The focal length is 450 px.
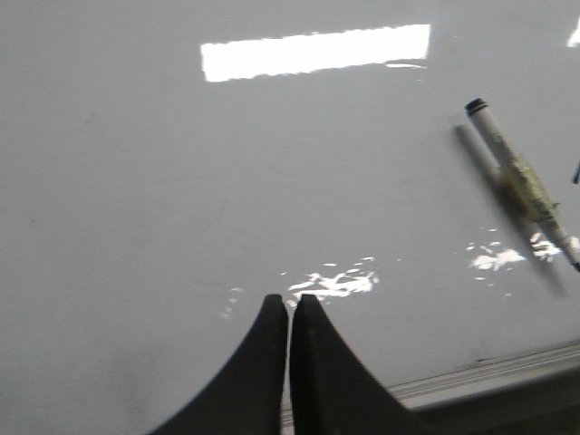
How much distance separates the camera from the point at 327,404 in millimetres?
68

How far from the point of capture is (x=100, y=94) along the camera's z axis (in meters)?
0.293

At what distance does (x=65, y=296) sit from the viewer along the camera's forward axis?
0.841ft

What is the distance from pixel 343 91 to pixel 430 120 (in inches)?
2.65

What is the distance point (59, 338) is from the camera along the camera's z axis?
9.85 inches

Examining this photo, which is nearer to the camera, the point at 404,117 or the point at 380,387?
the point at 380,387

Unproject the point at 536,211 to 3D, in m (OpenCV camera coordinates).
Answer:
(0.169, 0.008, 0.310)

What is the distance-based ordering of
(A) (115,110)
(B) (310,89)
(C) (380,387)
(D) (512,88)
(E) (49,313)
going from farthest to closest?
(D) (512,88), (B) (310,89), (A) (115,110), (E) (49,313), (C) (380,387)

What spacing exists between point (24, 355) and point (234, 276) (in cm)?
12.0

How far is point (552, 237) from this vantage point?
0.314m

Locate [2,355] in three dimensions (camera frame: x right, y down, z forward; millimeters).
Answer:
(-156, 84, 243)

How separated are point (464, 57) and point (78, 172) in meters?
0.292

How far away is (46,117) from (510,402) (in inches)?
13.32

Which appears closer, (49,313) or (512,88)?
(49,313)

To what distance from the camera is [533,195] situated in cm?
30.9

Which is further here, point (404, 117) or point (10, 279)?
point (404, 117)

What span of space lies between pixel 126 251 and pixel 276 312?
0.635ft

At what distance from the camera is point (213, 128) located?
300mm

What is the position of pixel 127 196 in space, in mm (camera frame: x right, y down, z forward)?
(-101, -2, 278)

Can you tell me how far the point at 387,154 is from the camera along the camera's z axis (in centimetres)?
31.6

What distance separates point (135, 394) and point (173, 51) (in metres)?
0.219

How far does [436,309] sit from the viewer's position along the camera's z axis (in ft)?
0.951

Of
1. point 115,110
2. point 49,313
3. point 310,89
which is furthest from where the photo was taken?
point 310,89
